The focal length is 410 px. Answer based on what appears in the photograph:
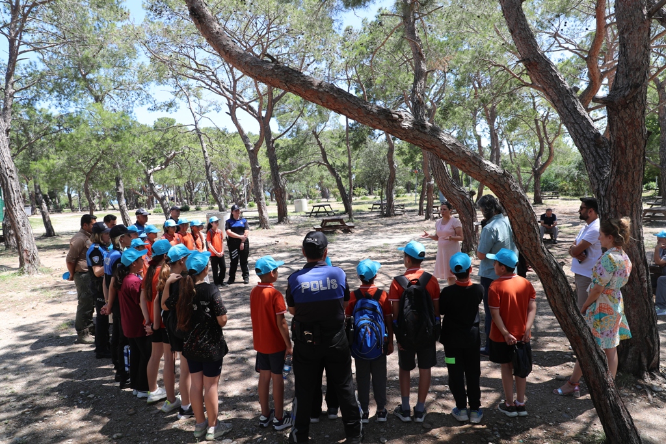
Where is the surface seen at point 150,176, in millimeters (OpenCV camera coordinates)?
(-9424, -2352, 21016)

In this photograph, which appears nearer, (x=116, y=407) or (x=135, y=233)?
(x=116, y=407)

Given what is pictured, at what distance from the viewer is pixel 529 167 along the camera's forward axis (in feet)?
164

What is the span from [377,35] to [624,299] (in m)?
11.3

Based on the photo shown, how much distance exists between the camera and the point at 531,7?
12406 millimetres

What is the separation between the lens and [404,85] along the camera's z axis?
48.6 feet

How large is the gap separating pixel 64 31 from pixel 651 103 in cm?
2007

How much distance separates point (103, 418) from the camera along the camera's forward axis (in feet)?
11.8

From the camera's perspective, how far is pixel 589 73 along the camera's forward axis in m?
5.42

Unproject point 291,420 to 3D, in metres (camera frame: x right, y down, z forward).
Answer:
(-0.32, 1.53, 3.14)

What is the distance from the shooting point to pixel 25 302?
7.61 meters

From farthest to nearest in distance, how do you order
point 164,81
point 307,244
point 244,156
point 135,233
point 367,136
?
point 244,156 > point 367,136 > point 164,81 > point 135,233 > point 307,244

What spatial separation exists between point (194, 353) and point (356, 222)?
18.1 meters

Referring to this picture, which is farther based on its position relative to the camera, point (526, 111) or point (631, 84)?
point (526, 111)

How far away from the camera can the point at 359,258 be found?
35.6 feet

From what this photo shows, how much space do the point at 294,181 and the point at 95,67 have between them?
69.6ft

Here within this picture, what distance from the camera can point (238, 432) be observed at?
3.29m

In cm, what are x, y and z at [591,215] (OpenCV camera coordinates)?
(252, -6, 397)

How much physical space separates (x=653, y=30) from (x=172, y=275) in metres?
10.8

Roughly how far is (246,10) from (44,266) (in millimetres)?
10317

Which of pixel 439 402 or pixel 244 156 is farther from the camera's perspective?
pixel 244 156

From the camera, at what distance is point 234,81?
56.3 ft

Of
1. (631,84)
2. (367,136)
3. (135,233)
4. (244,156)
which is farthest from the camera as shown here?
(244,156)
